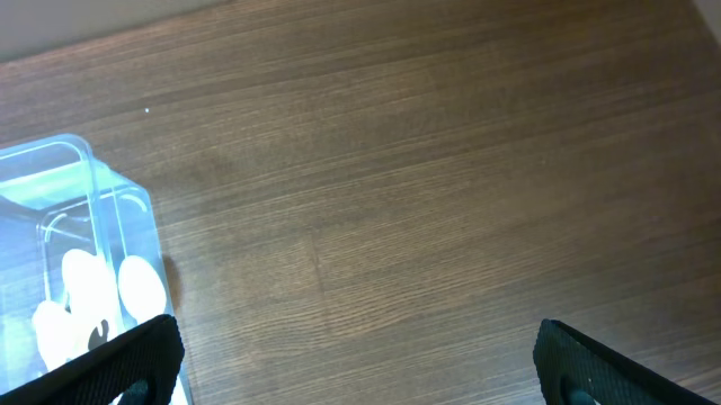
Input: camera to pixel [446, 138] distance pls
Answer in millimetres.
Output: Roughly 373 mm
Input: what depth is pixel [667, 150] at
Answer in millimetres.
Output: Roughly 368 mm
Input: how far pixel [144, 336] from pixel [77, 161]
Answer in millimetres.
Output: Roughly 285 mm
